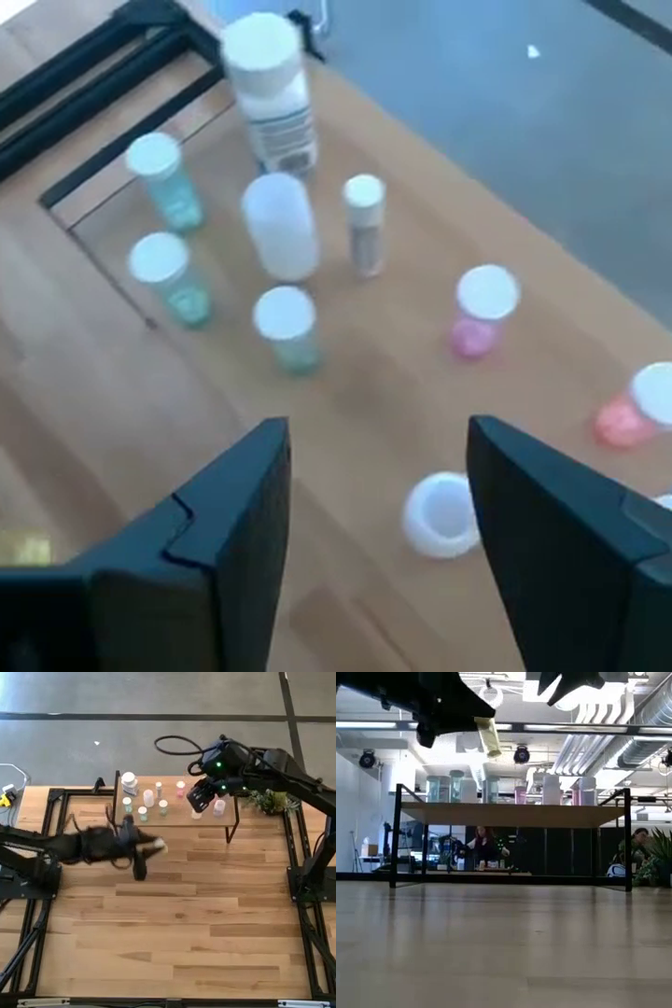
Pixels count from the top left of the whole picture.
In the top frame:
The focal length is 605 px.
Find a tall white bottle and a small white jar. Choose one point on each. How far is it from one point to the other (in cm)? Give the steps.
Tall white bottle: pixel (266, 88), depth ≈ 30.9 cm
Small white jar: pixel (437, 514), depth ≈ 23.6 cm
Offset in the image plane ≈ 21.1 cm
Depth offset = 30.9 − 23.6 = 7.3 cm
Total distance = √(offset in the image plane² + depth offset²) = √(21.1² + 7.3²) = 22.3 cm
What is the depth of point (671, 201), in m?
1.455
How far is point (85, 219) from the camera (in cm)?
37.2
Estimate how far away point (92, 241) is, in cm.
36.6
